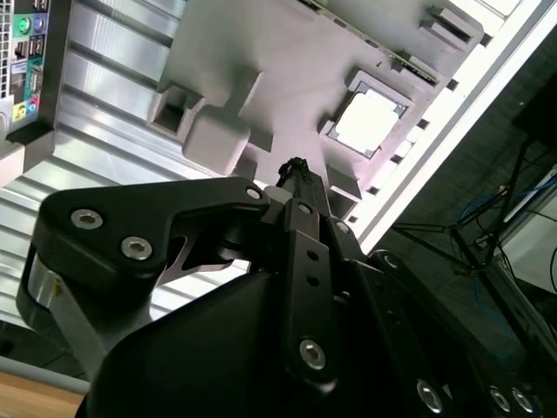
[request] What is the distance between the camera and the surface at x=503, y=93? (in millimetres)
[reply] 1095
[request] Give me the range from the camera to the surface at x=466, y=344. (in millimetres)
[reply] 92
[request] Check which of the surface at x=137, y=174 and the surface at x=84, y=219 is farther from the camera.
[reply] surface at x=137, y=174
